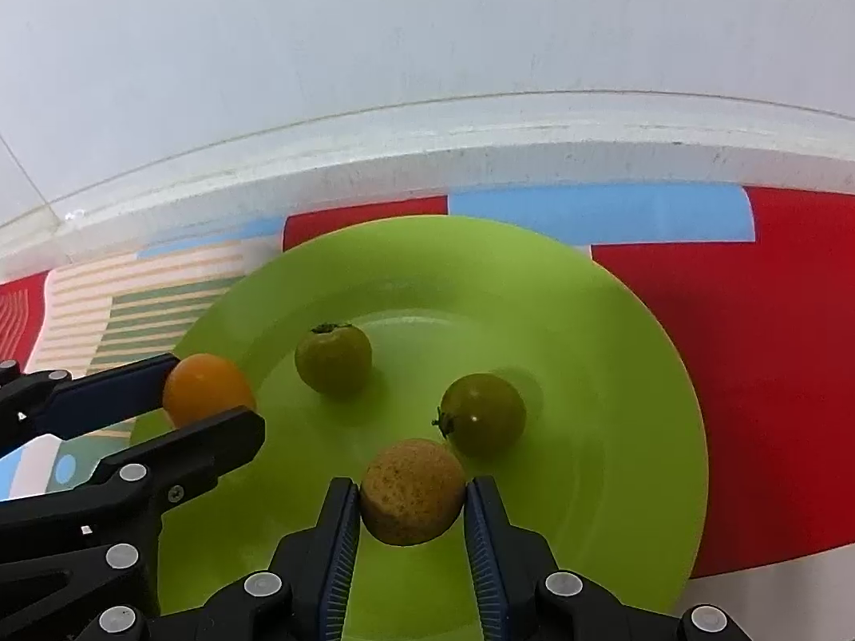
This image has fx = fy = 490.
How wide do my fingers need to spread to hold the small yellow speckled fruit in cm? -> 2.3 cm
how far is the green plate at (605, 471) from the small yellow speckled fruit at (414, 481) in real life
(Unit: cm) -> 7.4 cm
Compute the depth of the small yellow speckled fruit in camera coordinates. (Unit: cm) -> 10.7 cm
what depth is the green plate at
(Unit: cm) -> 14.7 cm
